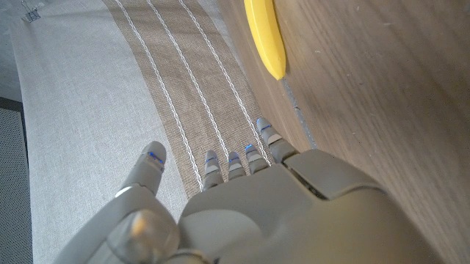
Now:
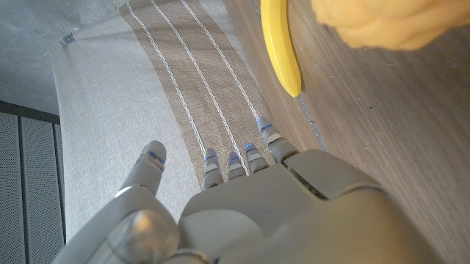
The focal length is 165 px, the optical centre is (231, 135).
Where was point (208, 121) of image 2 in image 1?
[191, 110]
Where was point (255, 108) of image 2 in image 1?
[241, 97]
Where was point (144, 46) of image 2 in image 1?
[121, 27]
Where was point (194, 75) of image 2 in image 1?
[177, 61]
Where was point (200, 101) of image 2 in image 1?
[182, 89]
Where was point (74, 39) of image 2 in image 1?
[39, 16]
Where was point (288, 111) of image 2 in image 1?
[273, 99]
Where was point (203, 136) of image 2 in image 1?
[186, 126]
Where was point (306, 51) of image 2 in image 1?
[291, 24]
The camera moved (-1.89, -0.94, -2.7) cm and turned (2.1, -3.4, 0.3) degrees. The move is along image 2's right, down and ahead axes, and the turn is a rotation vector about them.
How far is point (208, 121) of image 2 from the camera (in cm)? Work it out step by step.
In image 1: (191, 110)
Lens distortion: small
Without the rotation = (191, 110) rotated by (-2.1, 3.4, -0.3) degrees = (201, 117)
Shift in x = 201 - 208 = -7 px, too small to triangulate
Depth by eye: about 58.3 cm
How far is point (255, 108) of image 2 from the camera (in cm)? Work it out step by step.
In image 1: (241, 97)
Lens distortion: small
Without the rotation = (241, 97) rotated by (-2.1, 3.4, -0.3) degrees = (251, 103)
Shift in y = 103 - 108 = -5 px, too small to triangulate
Depth by eye: about 57.0 cm
